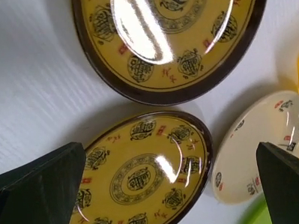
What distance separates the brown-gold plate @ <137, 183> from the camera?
~26.2 centimeters.
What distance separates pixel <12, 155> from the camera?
~19.8 centimeters.
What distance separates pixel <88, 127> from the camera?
~21.5 centimeters.
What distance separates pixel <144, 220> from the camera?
~28.9 centimeters.
